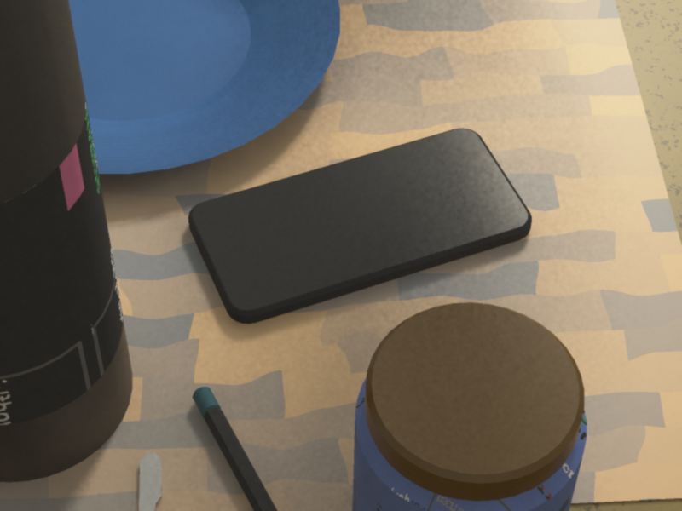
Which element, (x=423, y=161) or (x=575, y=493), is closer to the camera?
(x=575, y=493)

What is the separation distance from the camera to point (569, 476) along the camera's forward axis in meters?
0.490

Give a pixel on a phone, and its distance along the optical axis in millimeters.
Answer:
[356,224], 649 millimeters

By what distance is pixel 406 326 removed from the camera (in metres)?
0.505

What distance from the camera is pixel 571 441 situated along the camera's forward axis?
1.572 ft

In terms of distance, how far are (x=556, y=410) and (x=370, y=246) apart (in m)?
0.176

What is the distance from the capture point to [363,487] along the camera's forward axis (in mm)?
510

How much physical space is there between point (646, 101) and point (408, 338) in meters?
0.265

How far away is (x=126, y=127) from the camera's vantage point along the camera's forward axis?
2.257 feet

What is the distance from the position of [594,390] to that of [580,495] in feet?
0.165

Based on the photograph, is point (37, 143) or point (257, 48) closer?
point (37, 143)

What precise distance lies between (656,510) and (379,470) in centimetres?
13.7

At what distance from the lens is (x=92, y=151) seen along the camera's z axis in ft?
1.634

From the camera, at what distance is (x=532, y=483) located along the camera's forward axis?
0.476 meters

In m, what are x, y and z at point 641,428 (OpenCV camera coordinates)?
(0.120, 0.069, 0.592)

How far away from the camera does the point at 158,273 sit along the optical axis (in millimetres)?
641

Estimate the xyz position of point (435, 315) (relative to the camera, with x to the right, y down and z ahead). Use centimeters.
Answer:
(3.2, 2.1, 50.8)

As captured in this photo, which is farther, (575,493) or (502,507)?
(575,493)
